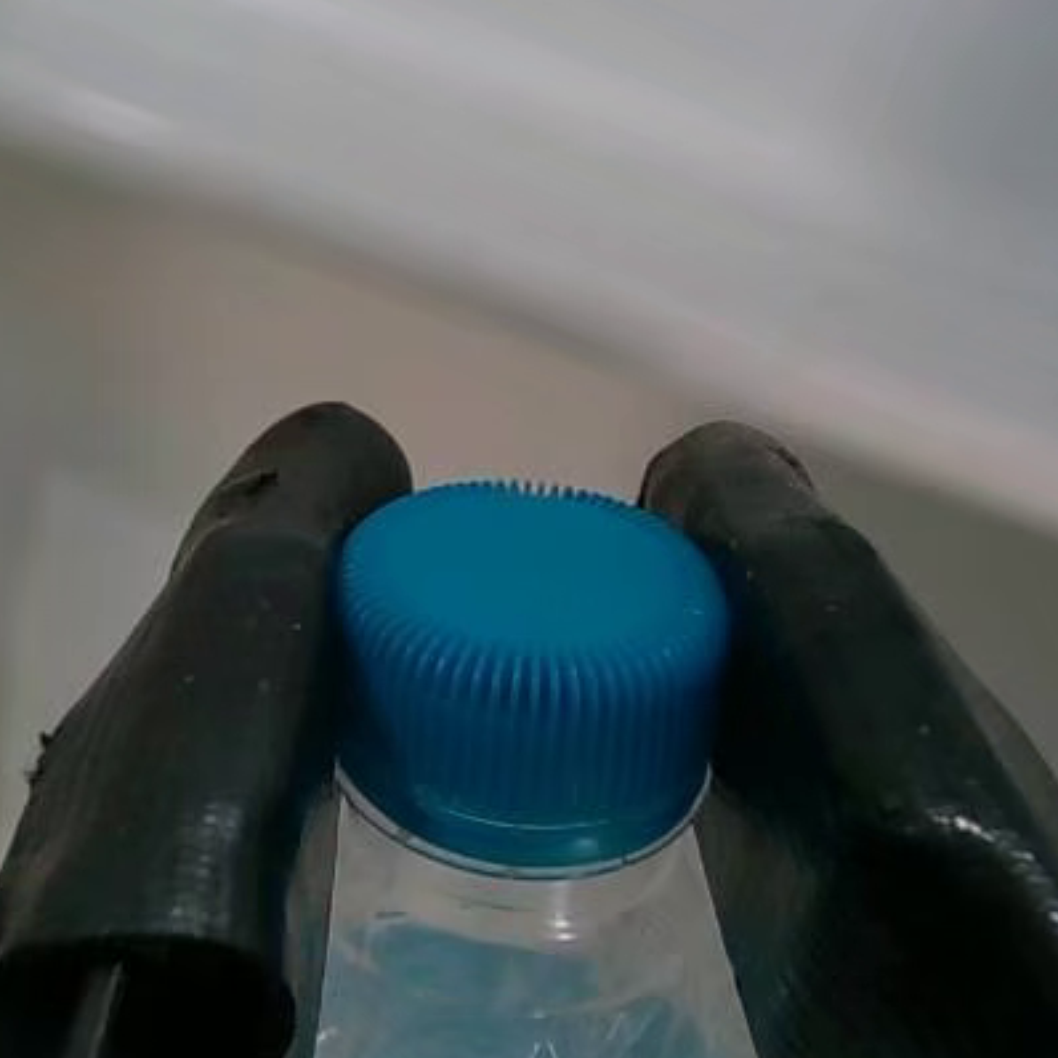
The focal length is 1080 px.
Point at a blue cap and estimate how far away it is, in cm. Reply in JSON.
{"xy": [538, 631], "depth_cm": 7.1}
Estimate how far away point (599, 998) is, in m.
0.08
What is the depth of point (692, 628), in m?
0.07
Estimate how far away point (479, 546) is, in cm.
7.9
